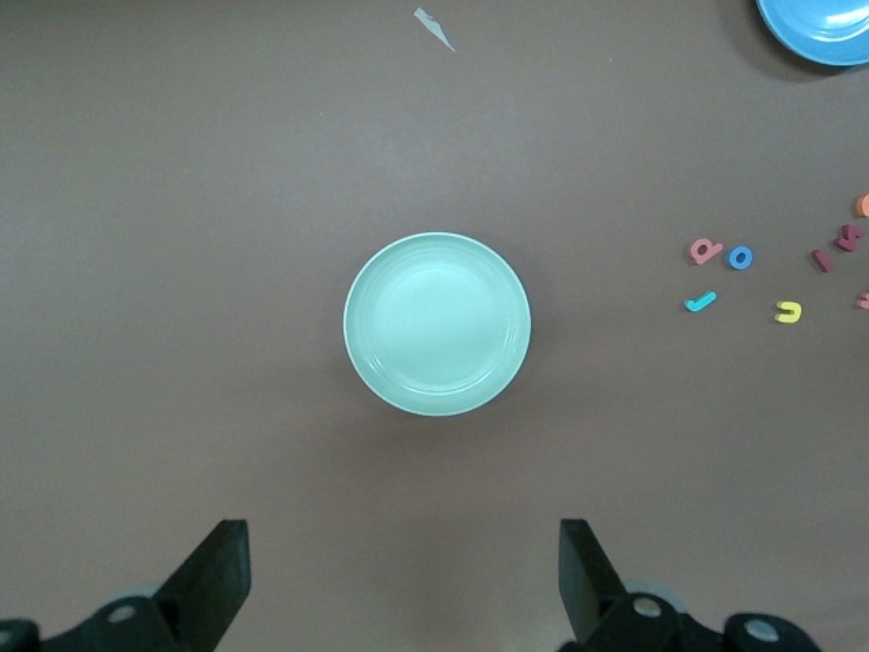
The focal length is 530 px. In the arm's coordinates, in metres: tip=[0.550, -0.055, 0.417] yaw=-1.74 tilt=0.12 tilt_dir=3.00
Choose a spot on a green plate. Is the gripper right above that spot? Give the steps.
Green plate: pixel (436, 311)
Going straight down, the gripper lands at: (427, 308)
Offset right in the image ≈ 0.009 m
Offset up in the image ≈ -0.004 m
Image right, in the arm's axes = (cos(yaw), sin(yaw)) = (cos(-1.74), sin(-1.74)) = (-0.168, -0.986)
Image up, in the arm's axes = (-sin(yaw), cos(yaw)) = (0.986, -0.168)
Move = offset right × image right + offset up × image up = 0.009 × (-0.168, -0.986) + (-0.004) × (0.986, -0.168) = (-0.005, -0.008) m
New position = tip + move = (0.550, -0.055) + (-0.005, -0.008) = (0.545, -0.063) m
Distance to move = √((-0.005)² + (-0.008)²) = 0.009 m
Lined up (within 0.02 m)? 0.009 < 0.02, so yes
